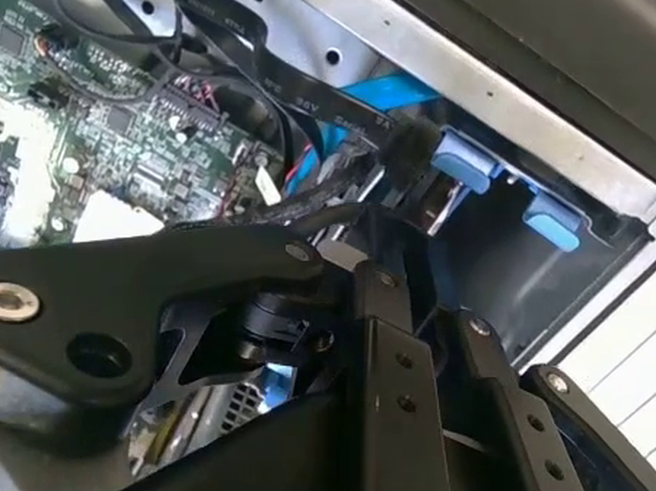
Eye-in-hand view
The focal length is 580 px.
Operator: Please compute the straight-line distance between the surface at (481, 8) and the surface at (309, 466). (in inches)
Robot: Looks like 4.0 in.
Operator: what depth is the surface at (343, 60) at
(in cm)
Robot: Roughly 20.4 cm from the viewpoint.
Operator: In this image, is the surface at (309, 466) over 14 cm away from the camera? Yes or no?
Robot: No
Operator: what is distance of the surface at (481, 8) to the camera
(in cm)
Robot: The camera is 12.4 cm from the surface at (481, 8).
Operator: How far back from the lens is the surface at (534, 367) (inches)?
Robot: Approximately 4.5 in.
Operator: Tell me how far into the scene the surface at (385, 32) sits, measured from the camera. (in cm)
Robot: The surface at (385, 32) sits about 13.1 cm away.
